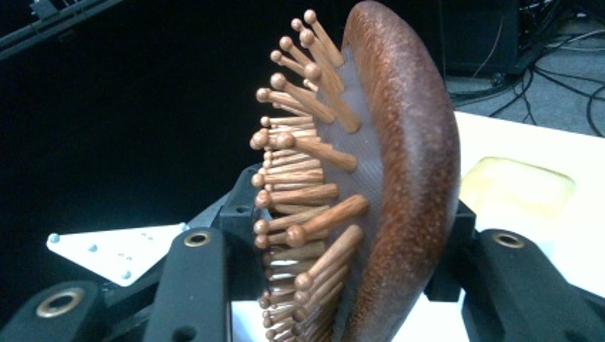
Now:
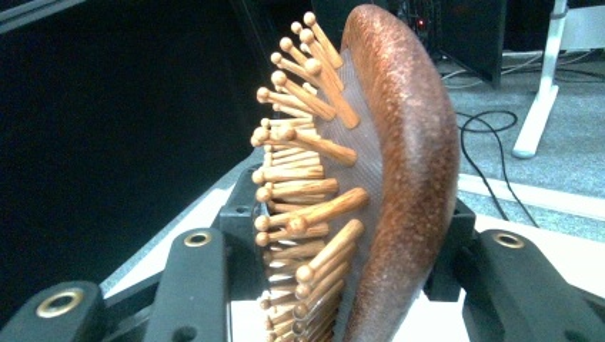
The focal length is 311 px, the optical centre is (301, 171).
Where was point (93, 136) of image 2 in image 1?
[219, 76]
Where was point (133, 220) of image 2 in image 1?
[241, 156]
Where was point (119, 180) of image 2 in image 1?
[234, 118]
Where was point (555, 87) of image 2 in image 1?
out of view
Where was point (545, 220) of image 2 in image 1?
out of view
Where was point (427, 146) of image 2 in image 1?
moved
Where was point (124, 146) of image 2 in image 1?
[242, 88]
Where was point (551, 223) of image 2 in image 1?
out of view
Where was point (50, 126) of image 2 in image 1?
[190, 64]
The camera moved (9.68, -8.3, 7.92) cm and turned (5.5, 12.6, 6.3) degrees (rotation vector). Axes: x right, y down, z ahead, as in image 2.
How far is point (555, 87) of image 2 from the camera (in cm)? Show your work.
Same point in image 1: out of view, so can't triangulate
Depth ≈ 136.8 cm
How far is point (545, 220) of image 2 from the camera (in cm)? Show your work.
Same point in image 1: out of view, so can't triangulate
Depth ≈ 95.1 cm
